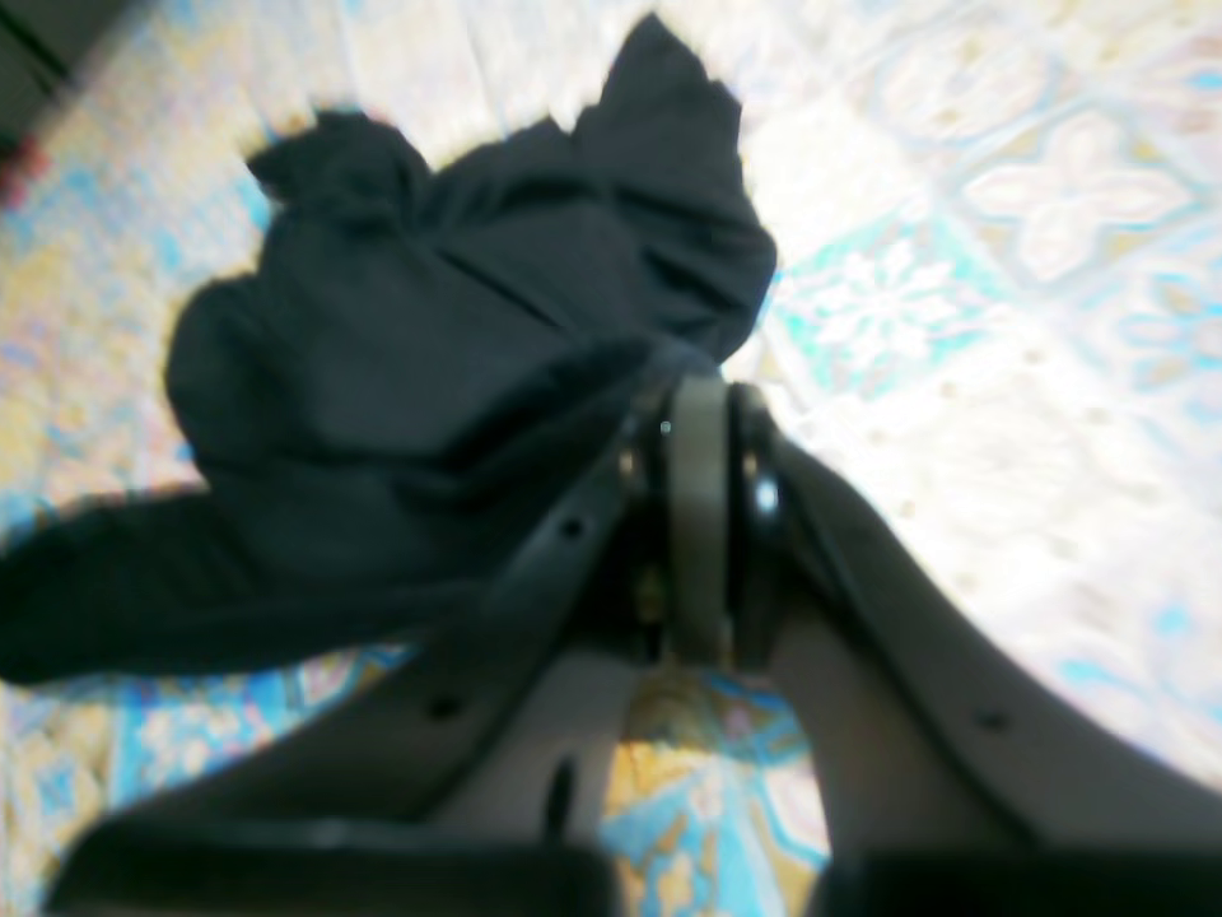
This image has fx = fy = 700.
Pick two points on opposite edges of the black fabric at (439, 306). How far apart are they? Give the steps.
Physical size ≈ 45.8 cm
Opposite edges: (45, 679), (699, 62)
Size in pixels = √((699 - 45)² + (679 - 62)²) = 899 px
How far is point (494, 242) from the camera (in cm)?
34.2
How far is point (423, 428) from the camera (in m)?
0.305
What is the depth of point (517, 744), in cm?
6.0
